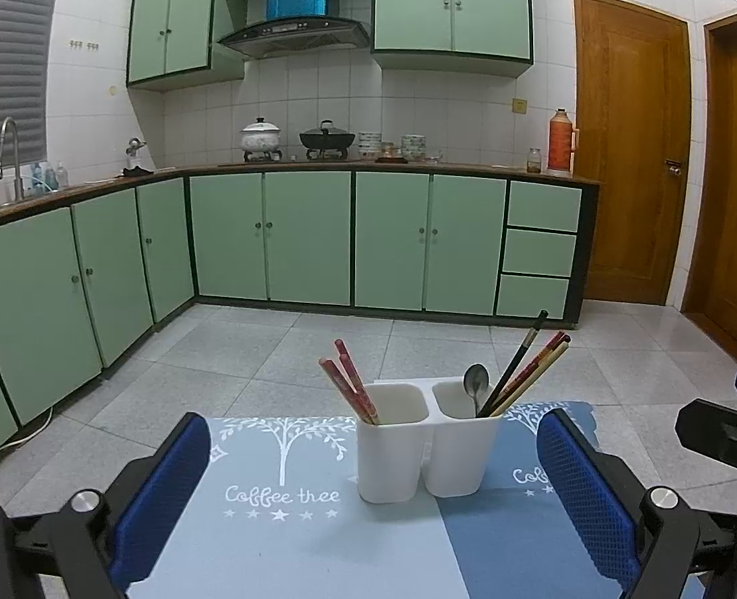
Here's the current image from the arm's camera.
Q: Compute the depth of the point at <582, 362> in camera coordinates. Reply in plain English.
A: Maybe 1.68 m.
Q: the point at <353, 329> further than 0.8 m from cam
Return a boolean.
A: true
Q: Which one is deeper in the image, the point at <621, 540> or the point at <587, 250>? Reply in plain English.
A: I'd go with the point at <587, 250>.
Q: Estimate the real-world distance between the point at <253, 264> and the point at <423, 139>. Reply in plain English.
A: Somewhere around 1.10 m.
Q: How far does the camera sit from the point at <253, 264>? Reply in plain English.
A: Estimated at 2.14 m.
